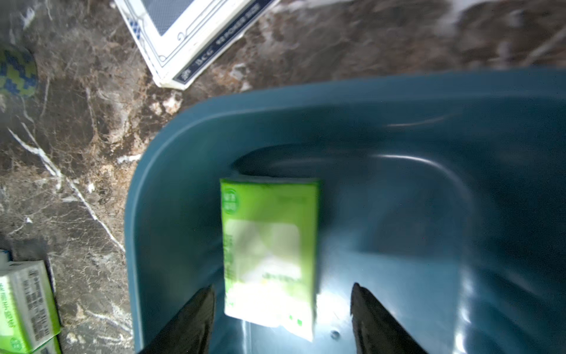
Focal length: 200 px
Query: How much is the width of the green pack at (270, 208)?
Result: 0.047 metres
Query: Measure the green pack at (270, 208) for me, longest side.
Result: 0.072 metres
